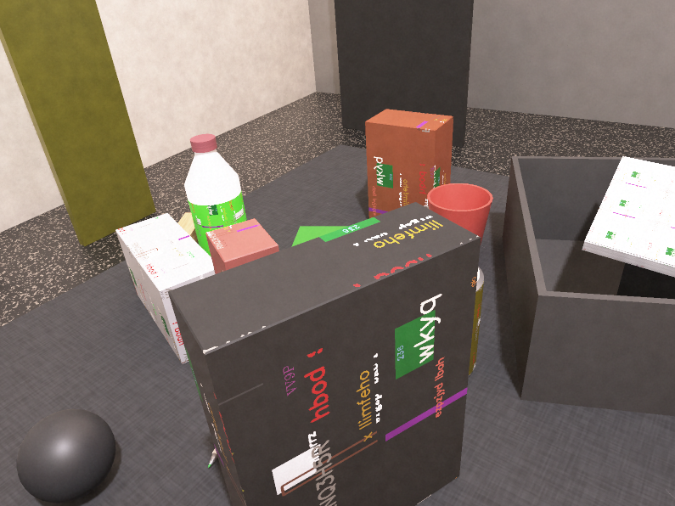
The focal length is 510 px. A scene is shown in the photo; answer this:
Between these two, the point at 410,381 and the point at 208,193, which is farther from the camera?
the point at 208,193

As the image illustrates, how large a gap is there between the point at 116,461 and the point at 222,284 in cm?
27.5

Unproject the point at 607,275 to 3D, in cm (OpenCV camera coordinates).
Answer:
(32.8, 2.7, 62.2)

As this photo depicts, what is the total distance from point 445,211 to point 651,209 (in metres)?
0.213

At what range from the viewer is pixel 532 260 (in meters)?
0.454

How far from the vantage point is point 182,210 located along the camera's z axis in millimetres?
2546

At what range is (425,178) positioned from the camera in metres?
0.687

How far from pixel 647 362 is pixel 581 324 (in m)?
0.066

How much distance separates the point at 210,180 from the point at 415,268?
1.316 ft

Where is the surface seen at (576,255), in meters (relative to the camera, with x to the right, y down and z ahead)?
(0.310, 0.003, 0.664)

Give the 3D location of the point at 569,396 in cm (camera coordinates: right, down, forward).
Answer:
(20.8, 12.8, 46.0)

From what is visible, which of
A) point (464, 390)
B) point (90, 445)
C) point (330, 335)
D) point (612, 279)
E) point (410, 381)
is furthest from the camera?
point (612, 279)

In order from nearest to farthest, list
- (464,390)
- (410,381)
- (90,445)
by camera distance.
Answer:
1. (410,381)
2. (464,390)
3. (90,445)

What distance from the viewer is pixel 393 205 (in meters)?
0.737

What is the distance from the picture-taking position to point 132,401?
0.505 metres

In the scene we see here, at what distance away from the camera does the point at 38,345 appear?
1.932 ft

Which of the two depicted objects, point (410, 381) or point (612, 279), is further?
point (612, 279)

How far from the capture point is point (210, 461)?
435mm

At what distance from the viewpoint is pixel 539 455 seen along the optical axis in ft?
1.389

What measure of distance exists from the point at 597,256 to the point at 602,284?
0.063 m

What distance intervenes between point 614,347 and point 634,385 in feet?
0.155

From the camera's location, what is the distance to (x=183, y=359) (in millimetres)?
544

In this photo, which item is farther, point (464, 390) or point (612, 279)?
point (612, 279)
